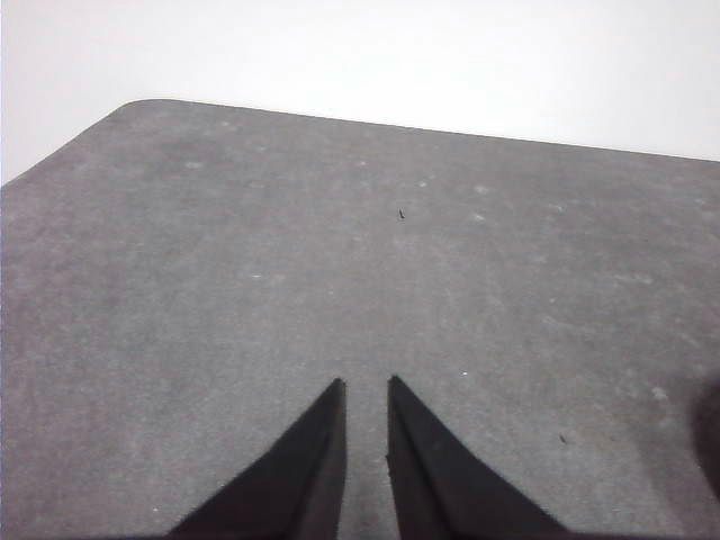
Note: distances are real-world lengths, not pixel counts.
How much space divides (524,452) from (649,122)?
0.608 metres

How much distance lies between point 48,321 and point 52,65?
52.2 cm

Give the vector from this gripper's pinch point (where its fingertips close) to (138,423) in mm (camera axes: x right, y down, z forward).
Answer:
(-114, 46, 129)

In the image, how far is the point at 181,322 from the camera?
319 millimetres

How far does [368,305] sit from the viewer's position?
1.168 feet

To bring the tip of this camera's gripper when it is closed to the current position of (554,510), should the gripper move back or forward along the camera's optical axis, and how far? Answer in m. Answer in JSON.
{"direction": "forward", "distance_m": 0.114}

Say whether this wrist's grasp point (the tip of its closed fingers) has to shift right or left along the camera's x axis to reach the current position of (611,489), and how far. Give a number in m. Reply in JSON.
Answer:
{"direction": "right", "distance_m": 0.118}

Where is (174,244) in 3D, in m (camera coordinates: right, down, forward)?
(-0.148, -0.020, 0.393)

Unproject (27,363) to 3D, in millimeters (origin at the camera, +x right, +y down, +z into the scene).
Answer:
(-184, 50, 276)

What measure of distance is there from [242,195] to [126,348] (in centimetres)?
21.8

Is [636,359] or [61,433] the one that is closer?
[61,433]

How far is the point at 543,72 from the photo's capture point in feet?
2.187

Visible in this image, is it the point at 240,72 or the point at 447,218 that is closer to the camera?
the point at 447,218

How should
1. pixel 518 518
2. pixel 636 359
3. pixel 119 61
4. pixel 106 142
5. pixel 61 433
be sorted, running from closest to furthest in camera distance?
pixel 518 518
pixel 61 433
pixel 636 359
pixel 106 142
pixel 119 61

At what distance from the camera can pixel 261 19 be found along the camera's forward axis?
640 mm

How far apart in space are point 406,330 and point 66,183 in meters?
0.338

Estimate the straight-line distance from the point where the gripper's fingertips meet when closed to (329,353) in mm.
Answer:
190

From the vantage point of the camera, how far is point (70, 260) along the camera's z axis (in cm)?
36.1

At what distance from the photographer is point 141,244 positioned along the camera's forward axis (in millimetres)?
388

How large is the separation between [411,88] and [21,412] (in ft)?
1.894

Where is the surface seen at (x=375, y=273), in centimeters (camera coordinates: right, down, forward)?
(0.5, 0.3, 39.1)

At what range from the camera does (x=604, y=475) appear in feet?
0.845

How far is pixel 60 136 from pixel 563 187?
679 mm

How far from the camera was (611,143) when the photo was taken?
0.718 metres

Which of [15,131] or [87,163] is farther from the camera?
[15,131]

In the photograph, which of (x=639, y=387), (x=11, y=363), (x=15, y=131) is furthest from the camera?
(x=15, y=131)

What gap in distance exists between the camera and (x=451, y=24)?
0.637 meters
